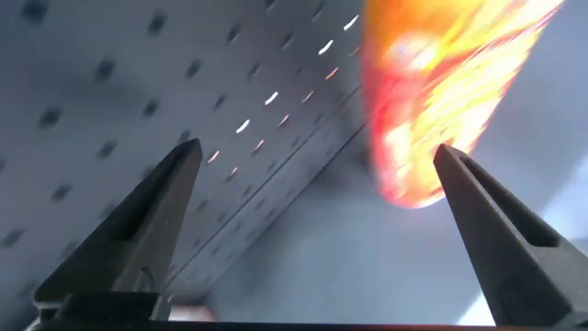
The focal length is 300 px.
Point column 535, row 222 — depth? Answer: 3.3in
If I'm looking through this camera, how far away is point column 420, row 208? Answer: 9.2in
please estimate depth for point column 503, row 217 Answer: 3.3in
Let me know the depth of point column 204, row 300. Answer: 9.4in
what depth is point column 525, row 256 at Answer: 2.9in
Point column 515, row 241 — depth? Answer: 3.1in
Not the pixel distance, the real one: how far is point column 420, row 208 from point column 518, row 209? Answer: 5.9in
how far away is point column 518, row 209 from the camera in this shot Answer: 3.5in
